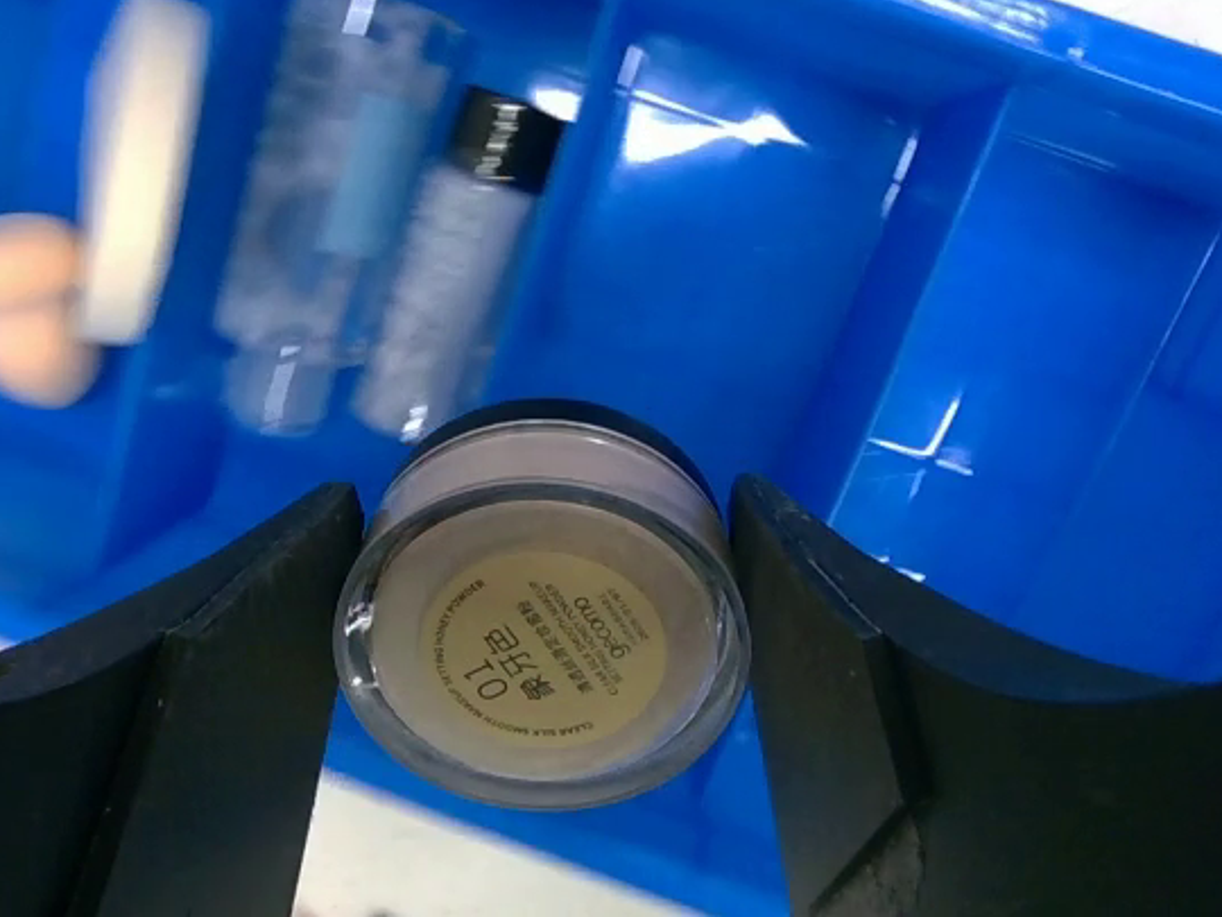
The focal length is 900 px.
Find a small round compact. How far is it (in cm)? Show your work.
Pixel: (544, 628)
Edges: (543, 401), (543, 807)
Span in the image = 807 - 401 = 406 px
True span: about 5.8 cm
Distance from the camera = focal length * true span / span in the image = 900 * 5.8 / 406 = 12.9 cm
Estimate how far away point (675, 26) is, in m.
0.23
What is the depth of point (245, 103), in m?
0.21
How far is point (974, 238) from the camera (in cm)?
23.4
